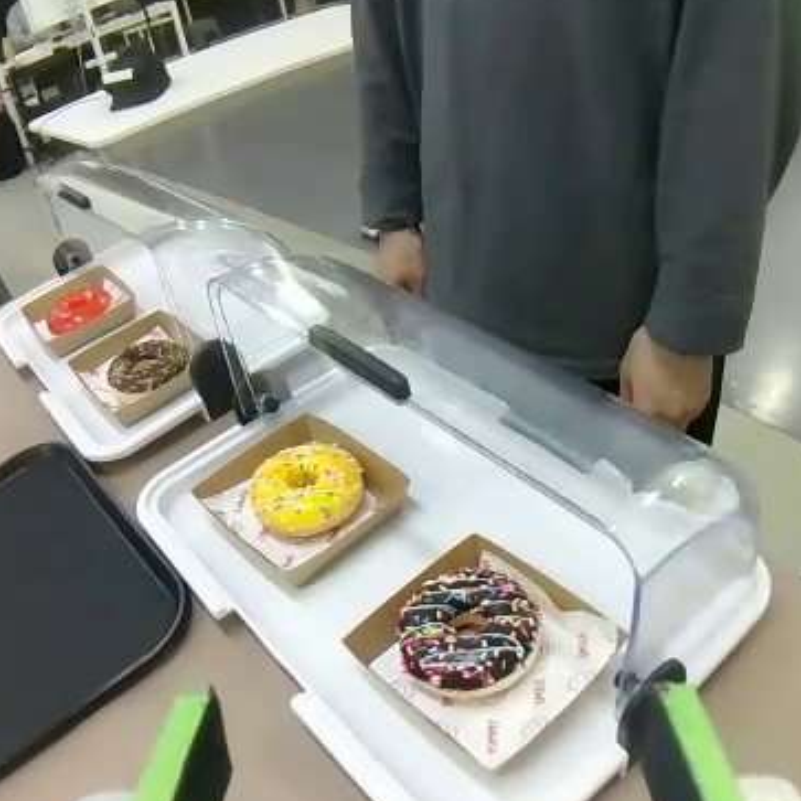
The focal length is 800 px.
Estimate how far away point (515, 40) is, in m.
0.576
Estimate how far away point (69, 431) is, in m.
0.767
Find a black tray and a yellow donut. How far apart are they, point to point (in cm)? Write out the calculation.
Black tray: pixel (23, 603), depth: about 63.3 cm
Yellow donut: pixel (307, 488), depth: about 62.0 cm
Gap in the image plane: about 27.7 cm
Depth gap = 63.3 - 62.0 = 1.3 cm
Distance = sqrt(gap in the image plane^2 + depth gap^2) = sqrt(27.7^2 + 1.3^2) = 27.7 cm
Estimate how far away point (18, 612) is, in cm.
62.7
